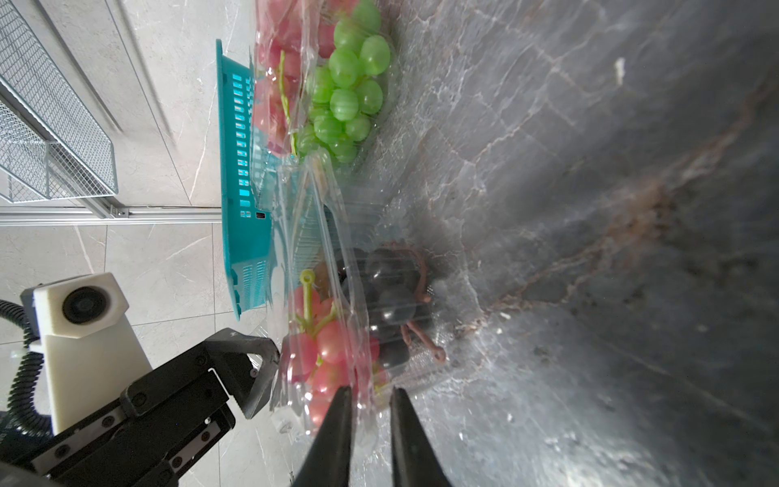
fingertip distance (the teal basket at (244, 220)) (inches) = 8.4
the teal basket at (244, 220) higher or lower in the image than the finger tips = higher
